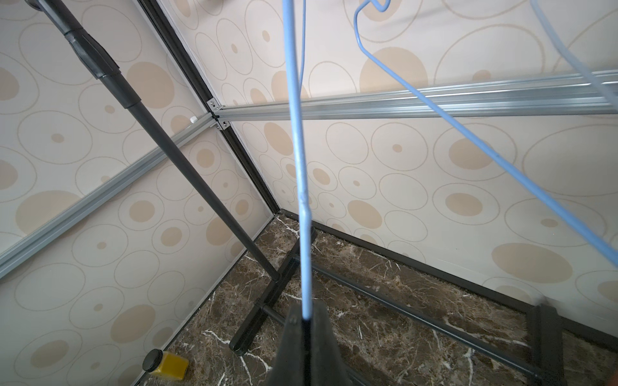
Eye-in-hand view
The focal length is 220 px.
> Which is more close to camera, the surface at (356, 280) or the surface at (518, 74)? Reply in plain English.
I'd say the surface at (518, 74).
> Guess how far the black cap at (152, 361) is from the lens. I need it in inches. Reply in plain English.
20 in from the camera.
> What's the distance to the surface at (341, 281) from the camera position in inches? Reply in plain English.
Estimated at 22 in.
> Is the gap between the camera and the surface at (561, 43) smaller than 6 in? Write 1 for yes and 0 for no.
0
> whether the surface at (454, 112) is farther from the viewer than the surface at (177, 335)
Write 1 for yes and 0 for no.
0
